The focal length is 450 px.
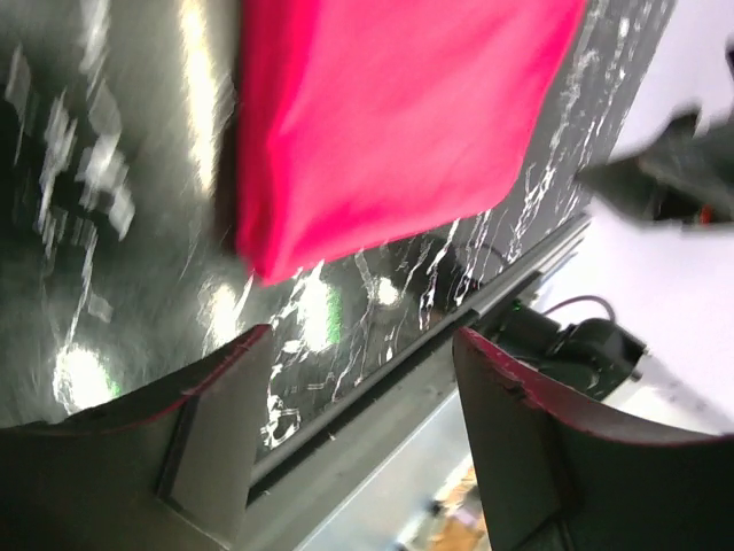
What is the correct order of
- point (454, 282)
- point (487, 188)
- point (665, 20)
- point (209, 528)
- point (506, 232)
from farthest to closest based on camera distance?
1. point (665, 20)
2. point (506, 232)
3. point (454, 282)
4. point (487, 188)
5. point (209, 528)

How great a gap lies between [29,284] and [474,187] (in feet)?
0.792

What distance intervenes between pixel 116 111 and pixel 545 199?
1.460ft

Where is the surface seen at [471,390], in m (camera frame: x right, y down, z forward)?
(0.029, 0.032, 0.128)

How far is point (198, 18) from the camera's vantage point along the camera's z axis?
5.13 inches

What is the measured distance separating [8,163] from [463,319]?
15.78 inches

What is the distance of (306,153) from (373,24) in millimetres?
54

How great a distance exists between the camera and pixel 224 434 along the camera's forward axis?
101 millimetres

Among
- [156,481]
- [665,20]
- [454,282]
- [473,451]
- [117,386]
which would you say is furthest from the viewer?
[665,20]

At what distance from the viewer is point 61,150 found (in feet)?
0.390

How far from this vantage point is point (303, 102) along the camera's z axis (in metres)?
0.154

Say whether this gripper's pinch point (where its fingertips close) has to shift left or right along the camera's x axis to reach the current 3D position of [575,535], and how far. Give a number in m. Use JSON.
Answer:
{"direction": "right", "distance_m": 0.034}

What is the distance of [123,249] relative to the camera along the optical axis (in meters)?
0.145

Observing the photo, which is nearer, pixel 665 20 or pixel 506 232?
pixel 506 232

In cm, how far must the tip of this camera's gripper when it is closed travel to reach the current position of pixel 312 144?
7.4

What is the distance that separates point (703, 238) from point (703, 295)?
8.9cm

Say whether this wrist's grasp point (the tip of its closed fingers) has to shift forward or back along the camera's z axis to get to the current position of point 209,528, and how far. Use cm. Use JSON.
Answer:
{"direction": "back", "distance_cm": 5.6}

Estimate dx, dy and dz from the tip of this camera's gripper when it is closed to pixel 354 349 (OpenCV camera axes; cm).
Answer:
(-0.7, 2.8, 15.3)

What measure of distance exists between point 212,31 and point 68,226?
72 mm

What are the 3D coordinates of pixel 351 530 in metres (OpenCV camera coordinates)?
(-0.019, 0.274, 0.484)

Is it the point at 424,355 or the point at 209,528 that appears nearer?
the point at 209,528

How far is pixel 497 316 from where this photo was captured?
529mm

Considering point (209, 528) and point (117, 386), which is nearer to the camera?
point (209, 528)

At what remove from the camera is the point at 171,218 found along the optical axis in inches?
6.04

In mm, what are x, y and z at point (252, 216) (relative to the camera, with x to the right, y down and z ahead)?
(-44, -24, 169)

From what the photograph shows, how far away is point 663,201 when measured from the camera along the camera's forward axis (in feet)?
1.095

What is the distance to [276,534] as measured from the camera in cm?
33.7
